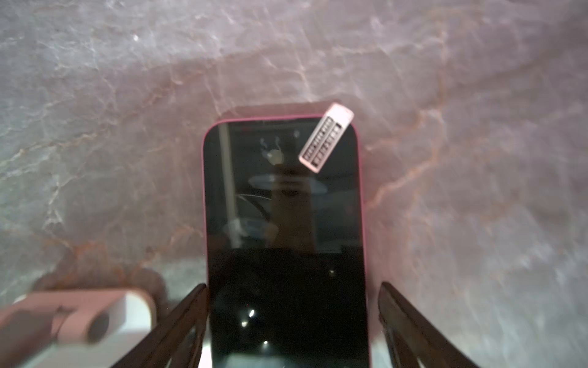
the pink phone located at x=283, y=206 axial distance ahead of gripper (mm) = 15
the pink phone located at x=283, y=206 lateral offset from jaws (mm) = left: 2
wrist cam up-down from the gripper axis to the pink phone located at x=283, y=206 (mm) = up: 36
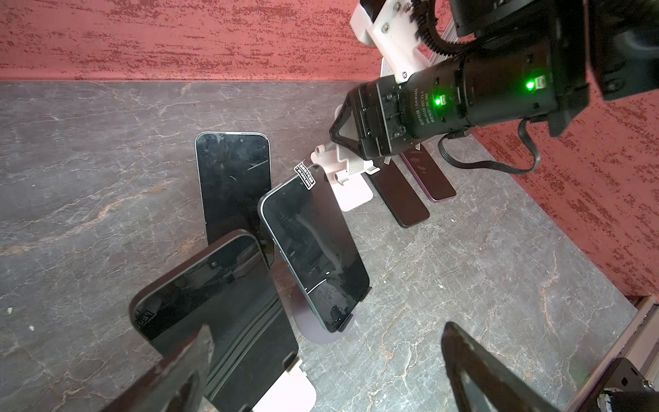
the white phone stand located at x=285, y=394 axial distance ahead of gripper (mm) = 73
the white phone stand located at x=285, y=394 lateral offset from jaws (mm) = left: 42
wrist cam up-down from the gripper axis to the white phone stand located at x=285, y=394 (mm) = down: 187
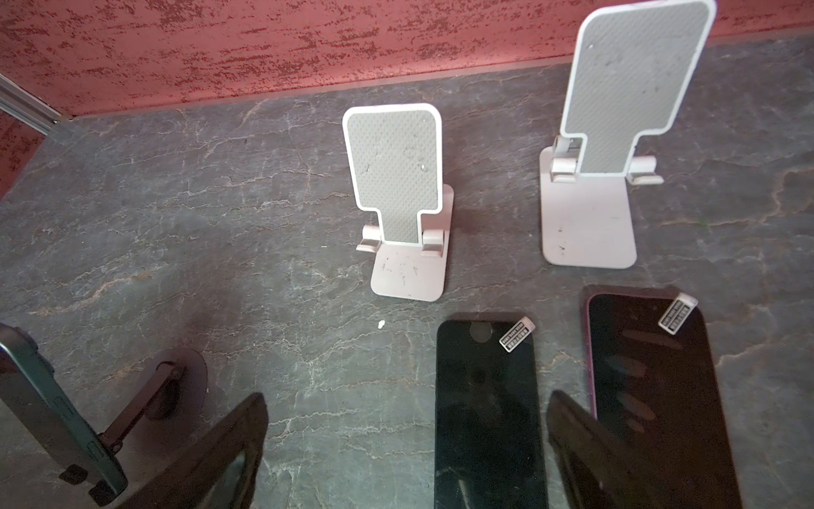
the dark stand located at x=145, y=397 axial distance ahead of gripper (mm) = 106
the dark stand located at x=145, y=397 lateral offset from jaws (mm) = left: 219
